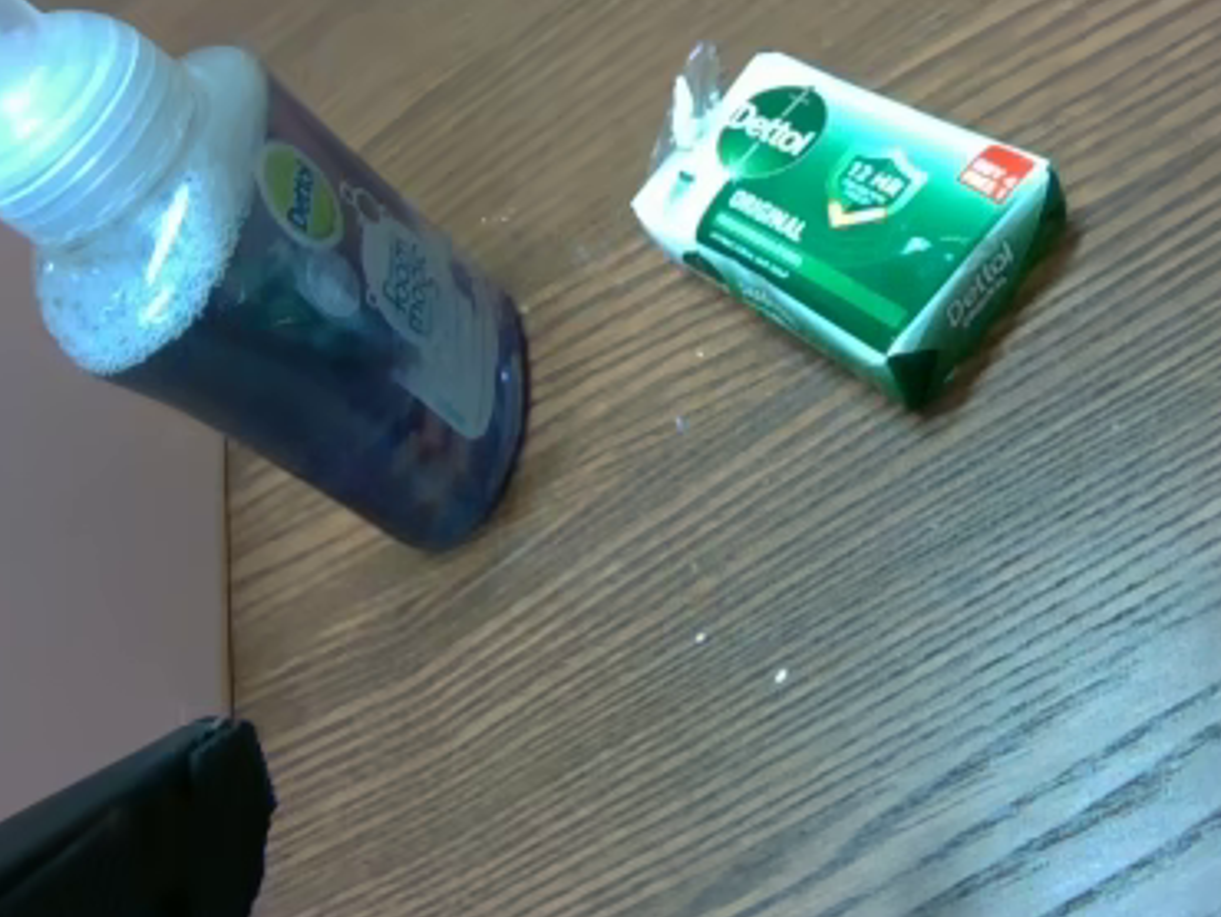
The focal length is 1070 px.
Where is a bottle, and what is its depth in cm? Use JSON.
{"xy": [259, 295], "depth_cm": 20.4}
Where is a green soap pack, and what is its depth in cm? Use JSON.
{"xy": [869, 219], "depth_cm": 22.1}
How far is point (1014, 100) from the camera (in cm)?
25.9
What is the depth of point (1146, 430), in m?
0.204
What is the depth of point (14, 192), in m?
0.186
